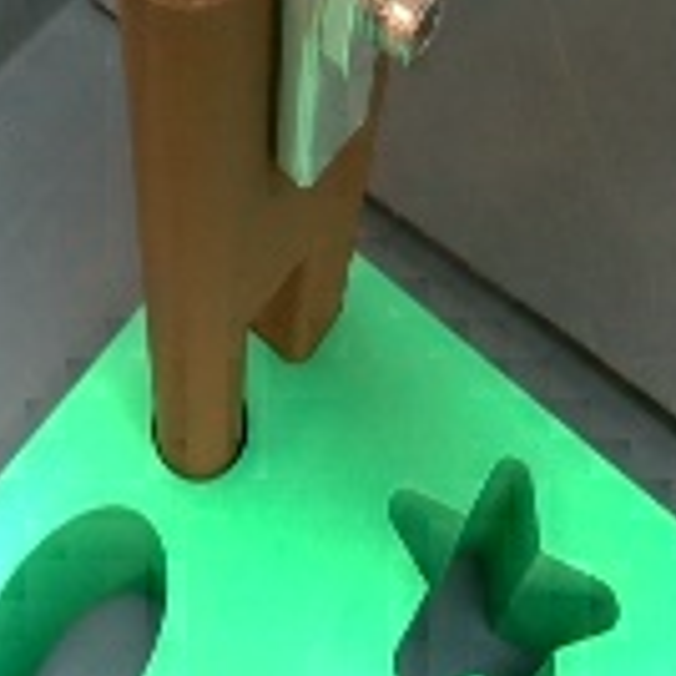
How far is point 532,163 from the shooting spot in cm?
28.2

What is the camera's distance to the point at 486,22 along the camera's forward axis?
0.923ft

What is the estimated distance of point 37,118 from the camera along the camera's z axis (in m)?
0.318

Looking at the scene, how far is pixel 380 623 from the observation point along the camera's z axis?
0.200 m

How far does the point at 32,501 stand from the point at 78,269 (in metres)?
0.104

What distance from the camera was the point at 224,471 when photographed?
20.8cm

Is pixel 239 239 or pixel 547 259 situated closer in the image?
pixel 239 239

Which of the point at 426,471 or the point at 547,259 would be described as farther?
the point at 547,259

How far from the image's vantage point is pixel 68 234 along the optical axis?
29.5cm

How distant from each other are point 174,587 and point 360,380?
0.067m

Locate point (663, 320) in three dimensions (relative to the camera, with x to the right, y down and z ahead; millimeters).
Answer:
(104, -5, 275)

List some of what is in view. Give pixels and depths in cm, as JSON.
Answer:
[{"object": "star", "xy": [496, 592], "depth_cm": 24.4}]

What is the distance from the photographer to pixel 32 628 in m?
0.214

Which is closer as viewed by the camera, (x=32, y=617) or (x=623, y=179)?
(x=32, y=617)

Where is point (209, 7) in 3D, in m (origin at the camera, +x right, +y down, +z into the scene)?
(-0.017, -0.033, 0.102)

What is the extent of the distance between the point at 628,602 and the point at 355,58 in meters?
0.136

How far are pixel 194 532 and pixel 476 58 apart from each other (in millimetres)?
163

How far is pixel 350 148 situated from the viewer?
0.165 metres
